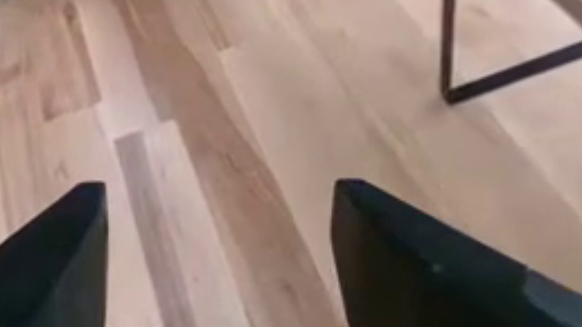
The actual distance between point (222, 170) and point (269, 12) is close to 14.5 centimeters.
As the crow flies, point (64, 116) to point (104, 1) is 12.4 centimeters.
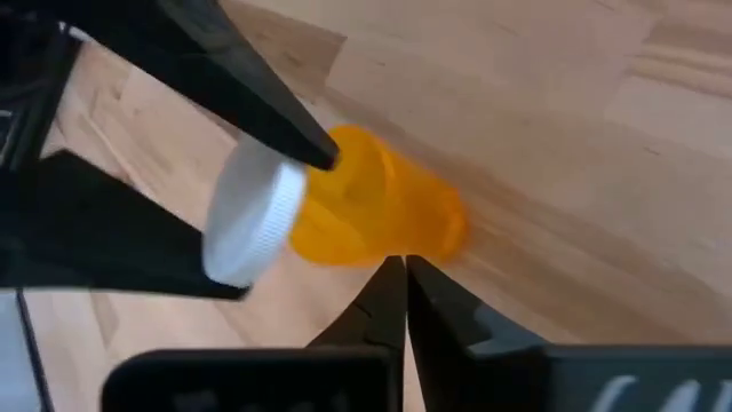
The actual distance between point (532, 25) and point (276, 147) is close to 12.1 centimeters.
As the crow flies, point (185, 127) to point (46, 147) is 34.0 centimeters.
